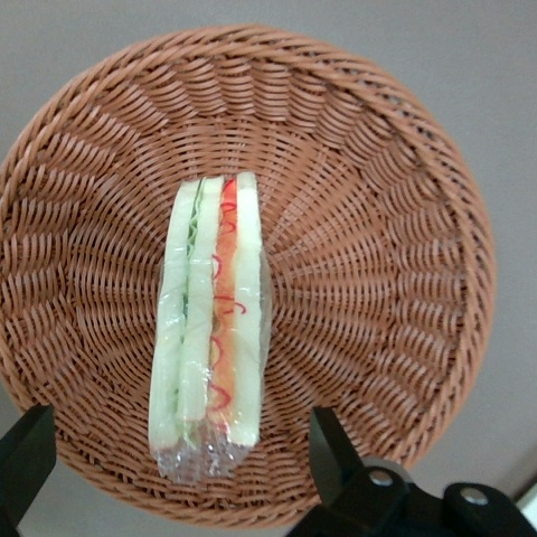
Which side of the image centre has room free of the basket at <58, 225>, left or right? Right.
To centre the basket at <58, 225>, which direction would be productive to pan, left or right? Left.
